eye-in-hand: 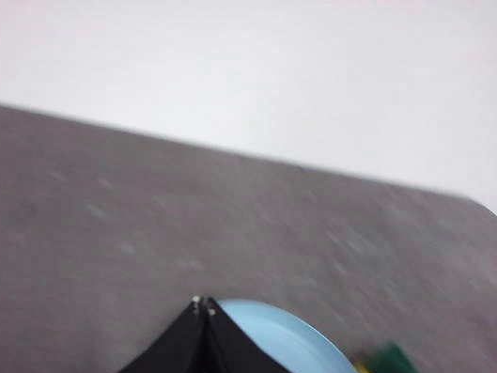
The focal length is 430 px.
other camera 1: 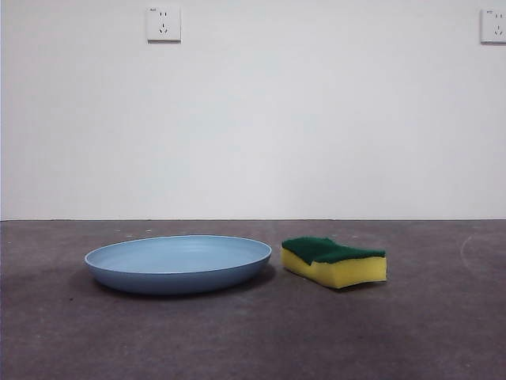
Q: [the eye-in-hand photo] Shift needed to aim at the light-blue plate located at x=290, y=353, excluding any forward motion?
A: 3.7 inches to the right and 8.5 inches down, then it's aligned.
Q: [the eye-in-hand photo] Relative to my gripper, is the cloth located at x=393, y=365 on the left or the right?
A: From what I can see, right.
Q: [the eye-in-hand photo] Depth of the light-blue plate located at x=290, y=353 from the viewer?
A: 18.0 inches or so.
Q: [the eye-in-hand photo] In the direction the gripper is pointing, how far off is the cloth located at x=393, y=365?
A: Close to 10.9 inches.
